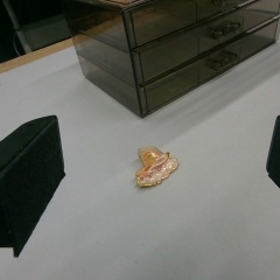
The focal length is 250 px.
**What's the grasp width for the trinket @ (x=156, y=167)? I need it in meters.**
0.026 meters

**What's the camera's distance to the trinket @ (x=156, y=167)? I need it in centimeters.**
20.1 centimeters

